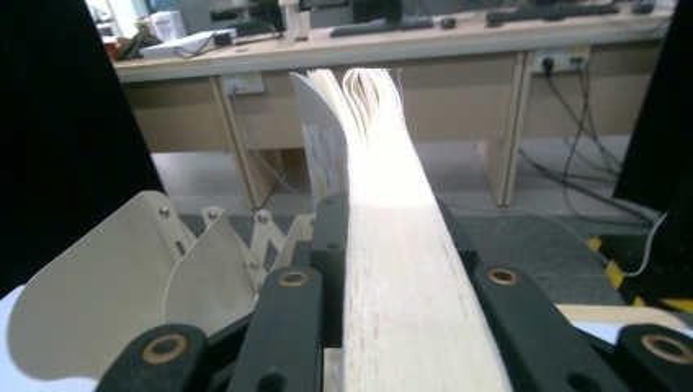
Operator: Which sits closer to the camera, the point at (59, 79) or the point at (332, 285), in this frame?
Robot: The point at (332, 285).
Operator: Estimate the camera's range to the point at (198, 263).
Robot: 0.260 m.
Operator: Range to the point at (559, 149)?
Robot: 1.953 m.
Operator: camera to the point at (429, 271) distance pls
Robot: 0.072 m.
